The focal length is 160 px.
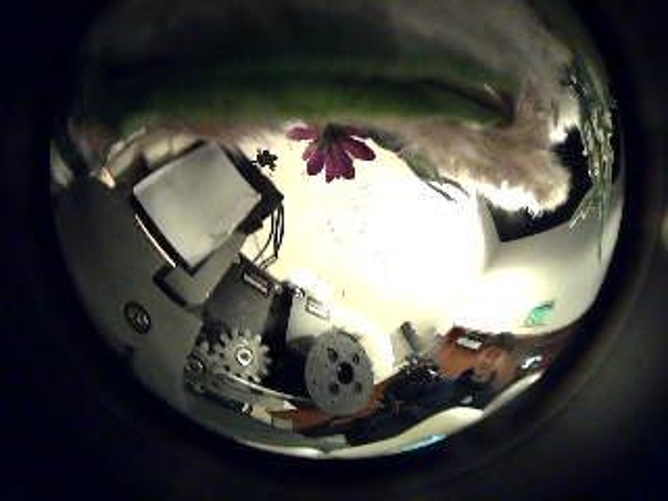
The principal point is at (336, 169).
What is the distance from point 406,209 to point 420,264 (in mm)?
547

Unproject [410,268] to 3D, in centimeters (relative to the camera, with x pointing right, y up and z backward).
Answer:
(66.1, -88.9, -119.1)

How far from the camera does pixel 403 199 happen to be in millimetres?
1493

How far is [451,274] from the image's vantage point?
1.21 m

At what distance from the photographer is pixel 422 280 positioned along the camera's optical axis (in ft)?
3.77

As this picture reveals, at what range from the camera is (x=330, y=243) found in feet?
3.88

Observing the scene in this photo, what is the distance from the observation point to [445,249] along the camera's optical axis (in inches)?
52.23

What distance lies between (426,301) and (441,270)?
1.142 ft

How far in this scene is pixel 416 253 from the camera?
1262mm

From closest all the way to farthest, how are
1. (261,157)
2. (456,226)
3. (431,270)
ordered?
(261,157)
(431,270)
(456,226)

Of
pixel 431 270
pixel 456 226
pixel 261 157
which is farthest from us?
pixel 456 226

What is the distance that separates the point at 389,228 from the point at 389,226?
0.064 ft

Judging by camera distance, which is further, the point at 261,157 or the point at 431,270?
the point at 431,270

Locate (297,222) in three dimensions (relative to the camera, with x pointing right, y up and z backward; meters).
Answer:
(-0.313, -0.424, -1.209)

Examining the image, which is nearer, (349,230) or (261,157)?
(261,157)

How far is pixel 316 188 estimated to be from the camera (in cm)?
137.0

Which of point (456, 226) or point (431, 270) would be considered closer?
point (431, 270)

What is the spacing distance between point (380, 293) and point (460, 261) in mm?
1030

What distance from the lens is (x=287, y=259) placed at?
3.506ft

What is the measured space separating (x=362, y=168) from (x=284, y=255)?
1.05 meters

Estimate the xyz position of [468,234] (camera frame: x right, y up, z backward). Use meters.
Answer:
(1.594, -0.791, -1.453)

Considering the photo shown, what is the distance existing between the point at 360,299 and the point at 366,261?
1.038ft

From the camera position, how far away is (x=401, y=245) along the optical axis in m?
1.28
